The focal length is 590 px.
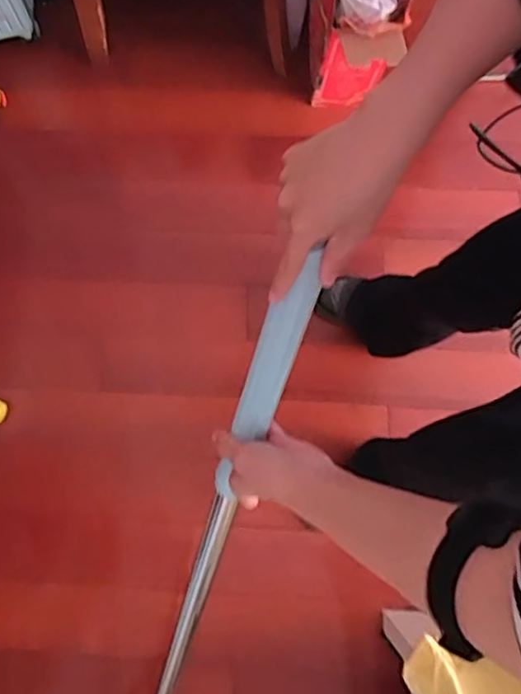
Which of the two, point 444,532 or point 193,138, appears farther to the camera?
point 193,138

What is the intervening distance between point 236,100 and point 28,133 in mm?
530

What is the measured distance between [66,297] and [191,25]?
0.729 m

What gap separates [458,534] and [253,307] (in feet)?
3.173

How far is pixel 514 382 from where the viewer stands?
1.269 meters

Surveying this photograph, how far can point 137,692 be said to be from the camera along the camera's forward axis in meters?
1.287

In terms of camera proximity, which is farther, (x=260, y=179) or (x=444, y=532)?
(x=260, y=179)

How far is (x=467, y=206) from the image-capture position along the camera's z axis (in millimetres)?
1378

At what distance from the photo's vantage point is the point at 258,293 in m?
1.330

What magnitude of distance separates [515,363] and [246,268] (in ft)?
1.876

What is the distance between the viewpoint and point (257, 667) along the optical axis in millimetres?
1245

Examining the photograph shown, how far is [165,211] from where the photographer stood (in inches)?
54.00

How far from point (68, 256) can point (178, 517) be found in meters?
0.623

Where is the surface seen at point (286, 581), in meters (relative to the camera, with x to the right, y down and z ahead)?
(0.035, 0.425, 1.245)

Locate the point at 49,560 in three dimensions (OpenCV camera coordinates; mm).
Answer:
(-439, 417, 1251)

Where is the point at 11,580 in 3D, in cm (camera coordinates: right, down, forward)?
(-50.5, 44.8, 122.3)

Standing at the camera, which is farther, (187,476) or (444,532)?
(187,476)

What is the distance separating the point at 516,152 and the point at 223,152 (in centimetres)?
76.3

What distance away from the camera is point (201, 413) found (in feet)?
4.305

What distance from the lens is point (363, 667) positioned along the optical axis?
4.280ft

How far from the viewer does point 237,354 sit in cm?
131.8
